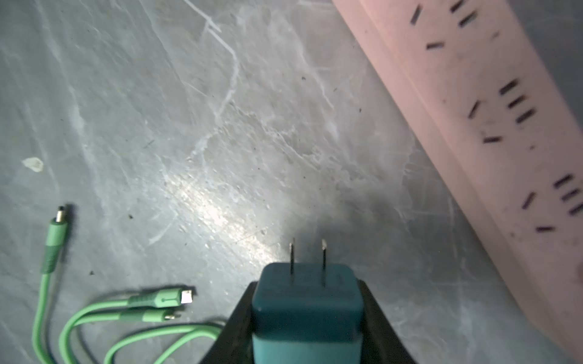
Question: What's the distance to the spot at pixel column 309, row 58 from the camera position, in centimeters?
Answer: Roughly 11 centimeters.

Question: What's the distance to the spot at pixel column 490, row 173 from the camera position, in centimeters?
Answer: Roughly 8 centimeters.

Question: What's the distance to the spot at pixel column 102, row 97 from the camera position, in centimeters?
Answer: Roughly 12 centimeters.

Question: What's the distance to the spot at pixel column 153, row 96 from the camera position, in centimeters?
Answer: Roughly 12 centimeters.

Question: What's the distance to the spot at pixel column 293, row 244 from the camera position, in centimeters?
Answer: Roughly 12 centimeters.

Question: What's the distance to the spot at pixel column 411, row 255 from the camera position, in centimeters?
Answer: Roughly 12 centimeters.

